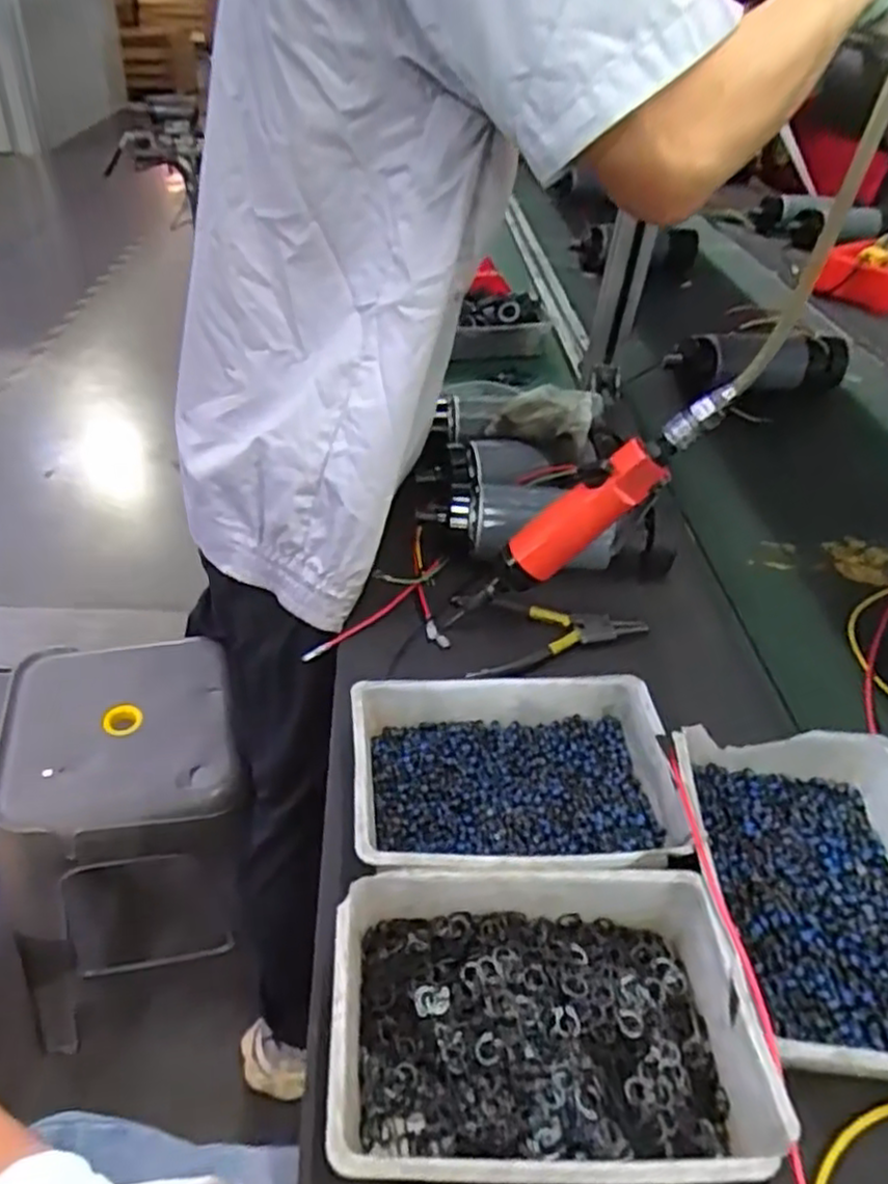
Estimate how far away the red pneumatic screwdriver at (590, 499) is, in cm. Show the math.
Edge pixels: (443, 628), (742, 383)
Actual size across the line of sight ~ 30.0 cm
Apparent size = sqrt((742 - 443)**2 + (628 - 383)**2) = 387 px
Focal length ~ 760 px
Distance from the camera = focal length * actual size / apparent size = 760 * 30.0 / 387 = 58.9 cm
